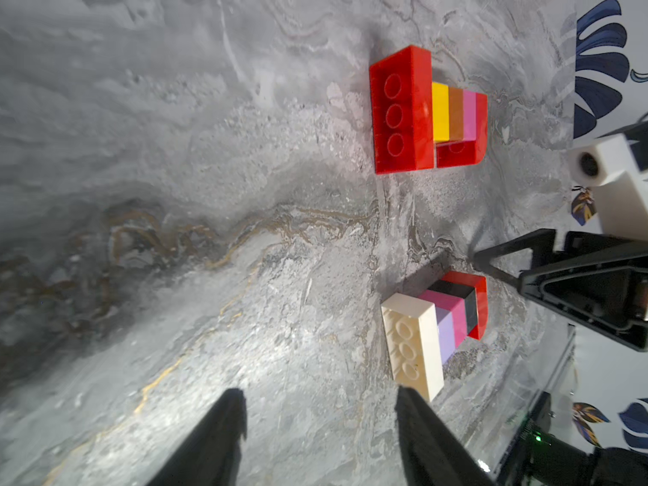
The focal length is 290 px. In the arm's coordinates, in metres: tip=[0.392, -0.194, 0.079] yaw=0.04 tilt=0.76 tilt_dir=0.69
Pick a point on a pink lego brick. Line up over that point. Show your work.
Pink lego brick: pixel (446, 302)
Spot straight below the gripper: (248, 347)
Offset right in the picture ≈ 0.152 m
Offset up in the picture ≈ 0.002 m
Picture right, in the arm's axes = (cos(yaw), sin(yaw)) = (cos(0.04), sin(0.04)) = (0.999, 0.040)
Picture up, in the arm's axes = (-sin(yaw), cos(yaw)) = (-0.040, 0.999)
Move = offset right × picture right + offset up × picture up = 0.152 × (0.999, 0.040) + 0.002 × (-0.040, 0.999) = (0.152, 0.008) m
Goal = tip + move = (0.392, -0.194) + (0.152, 0.008) = (0.544, -0.186) m
Length of the move = √(0.152² + 0.008²) = 0.152 m
Lined up before moving (within 0.02 m)? 0.152 ≥ 0.02, so no
